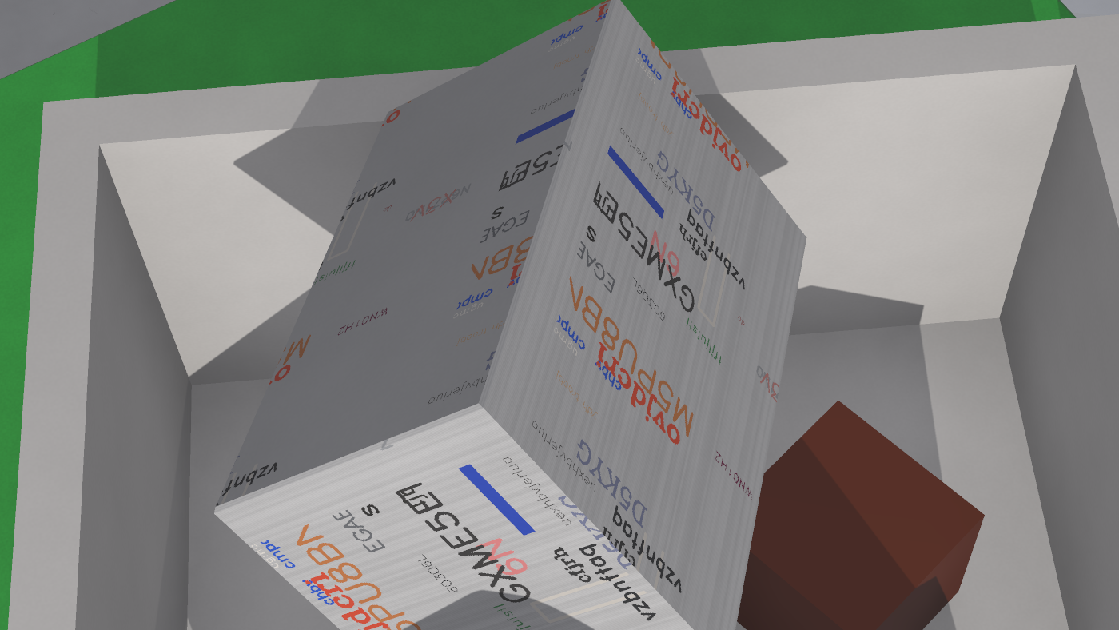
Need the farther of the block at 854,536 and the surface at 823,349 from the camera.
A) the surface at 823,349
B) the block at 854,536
A) the surface at 823,349
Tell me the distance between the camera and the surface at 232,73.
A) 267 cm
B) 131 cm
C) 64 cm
C) 64 cm
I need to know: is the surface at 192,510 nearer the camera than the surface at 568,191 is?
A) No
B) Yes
A) No
